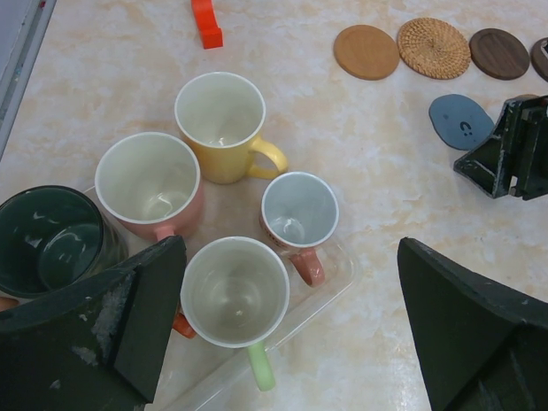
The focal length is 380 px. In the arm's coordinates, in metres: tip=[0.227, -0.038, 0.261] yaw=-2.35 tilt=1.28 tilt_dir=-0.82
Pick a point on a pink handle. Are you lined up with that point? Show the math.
Pink handle: pixel (306, 264)
Spot straight below the gripper: (259, 315)
Gap right in the image ≈ 0.038 m
Gap up in the image ≈ 0.039 m
Image right, in the arm's axes = (cos(yaw), sin(yaw)) = (cos(-2.35), sin(-2.35)) = (-0.703, -0.711)
Image up, in the arm's axes = (-sin(yaw), cos(yaw)) = (0.711, -0.703)
Move = gap right × image right + gap up × image up = 0.038 × (-0.703, -0.711) + 0.039 × (0.711, -0.703) = (0.001, -0.054) m
Goal = tip + move = (0.227, -0.038) + (0.001, -0.054) = (0.228, -0.092) m
Length of the move = √(0.001² + (-0.054)²) = 0.054 m
Lined up (within 0.02 m)? 0.054 ≥ 0.02, so no
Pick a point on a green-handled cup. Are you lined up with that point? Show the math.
Green-handled cup: pixel (236, 284)
Spot straight below the gripper: (259, 315)
Gap right in the image ≈ -0.022 m
Gap up in the image ≈ 0.032 m
Image right, in the arm's axes = (cos(yaw), sin(yaw)) = (cos(-2.35), sin(-2.35)) = (-0.703, -0.711)
Image up, in the arm's axes = (-sin(yaw), cos(yaw)) = (0.711, -0.703)
Move = gap right × image right + gap up × image up = -0.022 × (-0.703, -0.711) + 0.032 × (0.711, -0.703) = (0.038, -0.007) m
Goal = tip + move = (0.227, -0.038) + (0.038, -0.007) = (0.265, -0.045) m
Length of the move = √(0.038² + (-0.007)²) = 0.039 m
Lined up (within 0.02 m)? 0.039 ≥ 0.02, so no
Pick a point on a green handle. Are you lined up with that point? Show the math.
Green handle: pixel (258, 355)
Spot straight below the gripper: (259, 315)
Gap right in the image ≈ -0.003 m
Gap up in the image ≈ -0.035 m
Image right, in the arm's axes = (cos(yaw), sin(yaw)) = (cos(-2.35), sin(-2.35)) = (-0.703, -0.711)
Image up, in the arm's axes = (-sin(yaw), cos(yaw)) = (0.711, -0.703)
Move = gap right × image right + gap up × image up = -0.003 × (-0.703, -0.711) + (-0.035) × (0.711, -0.703) = (-0.023, 0.027) m
Goal = tip + move = (0.227, -0.038) + (-0.023, 0.027) = (0.204, -0.011) m
Length of the move = √((-0.023)² + 0.027²) = 0.035 m
Lined up (within 0.02 m)? 0.035 ≥ 0.02, so no
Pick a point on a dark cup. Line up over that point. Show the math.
Dark cup: pixel (51, 243)
Spot straight below the gripper: (259, 315)
Gap right in the image ≈ -0.199 m
Gap up in the image ≈ 0.063 m
Image right, in the arm's axes = (cos(yaw), sin(yaw)) = (cos(-2.35), sin(-2.35)) = (-0.703, -0.711)
Image up, in the arm's axes = (-sin(yaw), cos(yaw)) = (0.711, -0.703)
Move = gap right × image right + gap up × image up = -0.199 × (-0.703, -0.711) + 0.063 × (0.711, -0.703) = (0.185, 0.097) m
Goal = tip + move = (0.227, -0.038) + (0.185, 0.097) = (0.412, 0.059) m
Length of the move = √(0.185² + 0.097²) = 0.209 m
Lined up already (within 0.02 m)? 0.209 ≥ 0.02, so no
